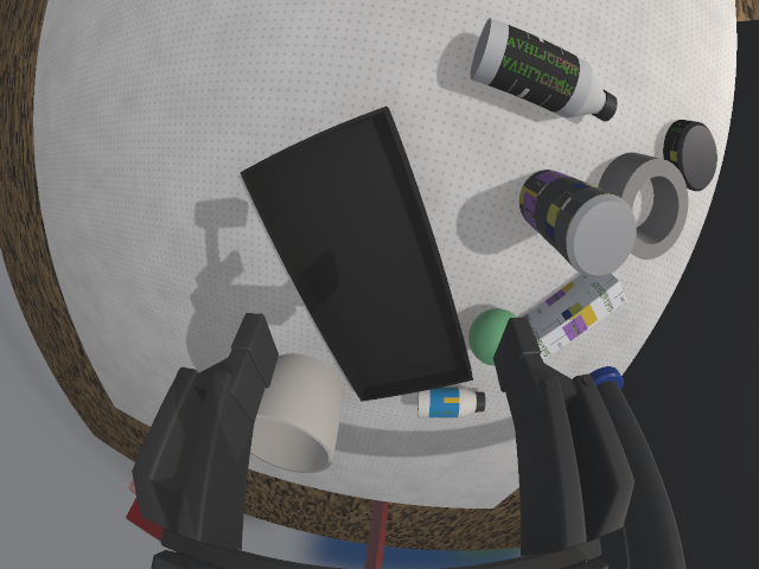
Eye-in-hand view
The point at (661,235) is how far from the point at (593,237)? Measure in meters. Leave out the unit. 0.18
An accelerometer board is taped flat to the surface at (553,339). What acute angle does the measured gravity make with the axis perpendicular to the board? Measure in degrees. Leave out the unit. 1
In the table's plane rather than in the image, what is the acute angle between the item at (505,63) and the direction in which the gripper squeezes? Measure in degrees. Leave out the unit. 13
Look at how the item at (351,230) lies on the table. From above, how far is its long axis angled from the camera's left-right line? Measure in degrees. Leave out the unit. 70
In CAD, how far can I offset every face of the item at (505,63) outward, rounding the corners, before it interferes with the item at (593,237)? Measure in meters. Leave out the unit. 0.05
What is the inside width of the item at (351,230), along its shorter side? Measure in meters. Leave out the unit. 0.15
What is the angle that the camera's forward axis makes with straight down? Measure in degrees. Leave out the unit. 29
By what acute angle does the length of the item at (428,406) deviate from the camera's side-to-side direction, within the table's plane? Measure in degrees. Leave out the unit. 2
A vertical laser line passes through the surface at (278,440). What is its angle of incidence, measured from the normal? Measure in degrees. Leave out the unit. 87
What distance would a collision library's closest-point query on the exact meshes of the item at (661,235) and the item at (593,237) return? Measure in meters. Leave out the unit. 0.03
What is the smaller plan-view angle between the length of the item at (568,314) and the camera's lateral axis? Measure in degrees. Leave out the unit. 44
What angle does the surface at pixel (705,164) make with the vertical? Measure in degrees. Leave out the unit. 90
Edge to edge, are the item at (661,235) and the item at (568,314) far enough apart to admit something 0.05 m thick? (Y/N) N
